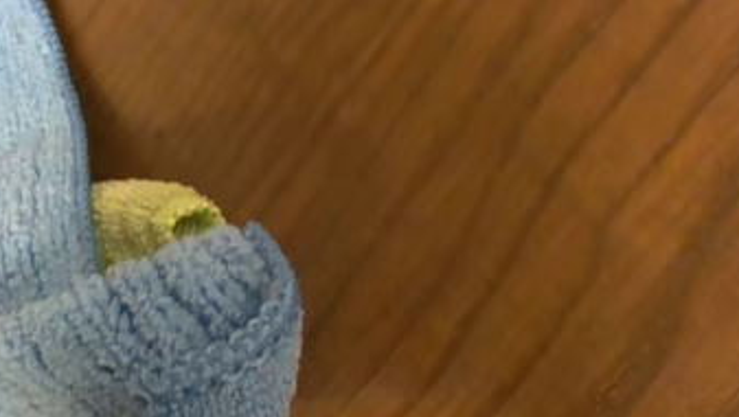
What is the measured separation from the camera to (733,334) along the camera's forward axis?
5.05 inches

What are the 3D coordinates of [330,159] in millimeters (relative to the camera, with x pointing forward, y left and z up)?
(156, 9, 11)

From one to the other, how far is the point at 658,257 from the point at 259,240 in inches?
2.92

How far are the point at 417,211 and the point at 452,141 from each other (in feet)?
0.051

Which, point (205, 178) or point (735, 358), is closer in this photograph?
point (735, 358)

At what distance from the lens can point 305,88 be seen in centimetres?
16.1

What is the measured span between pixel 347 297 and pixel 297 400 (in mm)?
24

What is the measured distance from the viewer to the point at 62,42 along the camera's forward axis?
187 millimetres

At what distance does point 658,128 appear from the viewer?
5.45 inches

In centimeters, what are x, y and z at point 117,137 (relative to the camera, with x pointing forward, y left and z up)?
(17.5, 6.4, 1.8)

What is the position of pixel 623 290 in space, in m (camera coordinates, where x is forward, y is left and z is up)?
(0.134, -0.044, -0.015)

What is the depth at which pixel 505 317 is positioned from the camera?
139 mm

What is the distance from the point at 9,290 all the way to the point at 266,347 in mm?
85

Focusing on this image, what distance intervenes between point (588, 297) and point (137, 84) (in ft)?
0.381

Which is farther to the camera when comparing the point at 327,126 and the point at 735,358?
the point at 327,126

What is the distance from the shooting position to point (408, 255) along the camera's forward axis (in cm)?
14.7

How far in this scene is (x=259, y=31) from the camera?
16.8cm

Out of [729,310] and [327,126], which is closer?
[729,310]

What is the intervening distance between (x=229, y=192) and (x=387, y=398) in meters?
0.058

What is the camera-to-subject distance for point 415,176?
150 mm

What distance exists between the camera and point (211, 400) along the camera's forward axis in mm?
87
